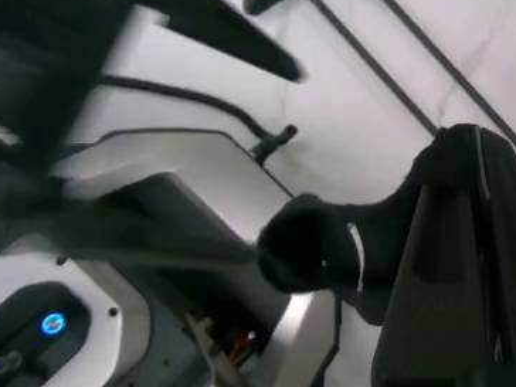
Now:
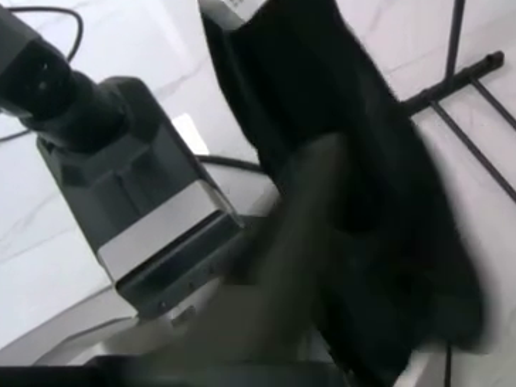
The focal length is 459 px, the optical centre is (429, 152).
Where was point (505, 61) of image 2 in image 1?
out of view
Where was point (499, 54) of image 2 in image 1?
out of view
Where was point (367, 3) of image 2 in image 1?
out of view
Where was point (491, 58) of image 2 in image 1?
out of view
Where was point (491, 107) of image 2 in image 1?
out of view
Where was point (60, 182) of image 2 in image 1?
out of view
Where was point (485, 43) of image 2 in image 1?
out of view
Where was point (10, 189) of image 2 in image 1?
out of view
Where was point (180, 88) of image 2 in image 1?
out of view
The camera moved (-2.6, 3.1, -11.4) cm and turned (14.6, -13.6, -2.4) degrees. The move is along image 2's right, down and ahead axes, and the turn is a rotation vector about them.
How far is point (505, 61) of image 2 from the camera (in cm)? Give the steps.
Same point in image 1: out of view, so can't triangulate
Depth by eye ≈ 135.4 cm
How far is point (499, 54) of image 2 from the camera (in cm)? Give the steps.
Same point in image 1: out of view, so can't triangulate
Depth by eye ≈ 132.1 cm
